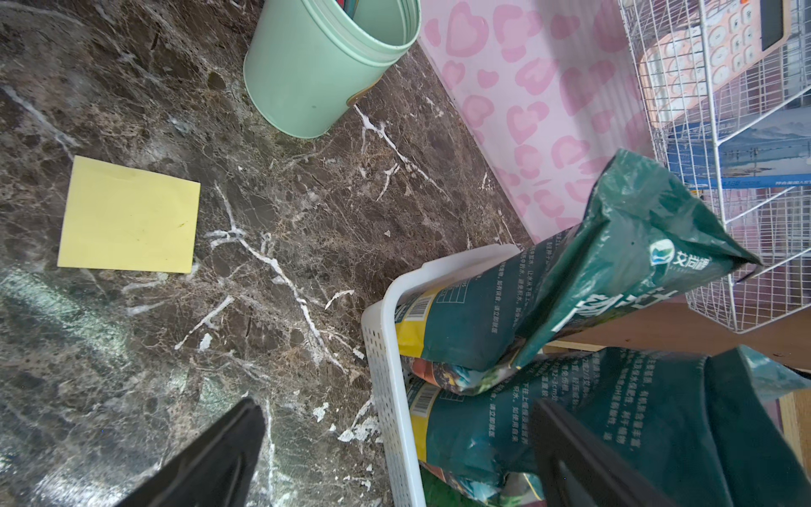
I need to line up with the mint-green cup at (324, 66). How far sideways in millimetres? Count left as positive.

58

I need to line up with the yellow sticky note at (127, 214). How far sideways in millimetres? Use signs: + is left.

214

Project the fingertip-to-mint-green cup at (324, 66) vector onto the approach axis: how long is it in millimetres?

205

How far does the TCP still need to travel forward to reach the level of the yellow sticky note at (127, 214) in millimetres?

152

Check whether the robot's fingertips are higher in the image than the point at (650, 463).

yes

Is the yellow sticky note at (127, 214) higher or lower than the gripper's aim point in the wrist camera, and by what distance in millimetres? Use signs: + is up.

12

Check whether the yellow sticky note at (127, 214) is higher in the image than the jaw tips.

yes

